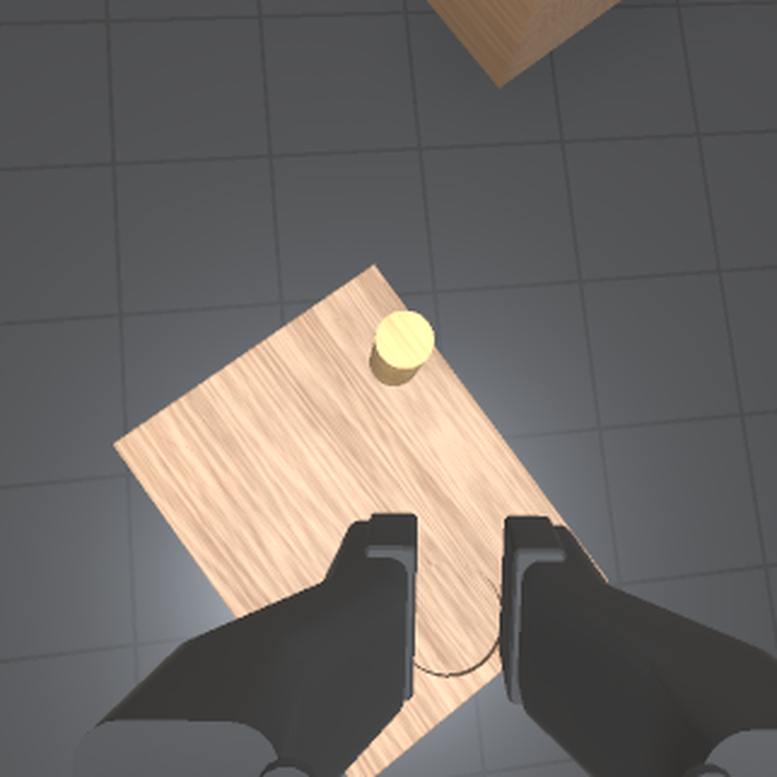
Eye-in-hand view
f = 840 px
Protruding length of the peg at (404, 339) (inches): 1.9
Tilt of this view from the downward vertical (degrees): 7
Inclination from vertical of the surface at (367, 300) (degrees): 90
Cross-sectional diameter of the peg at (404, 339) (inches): 0.7
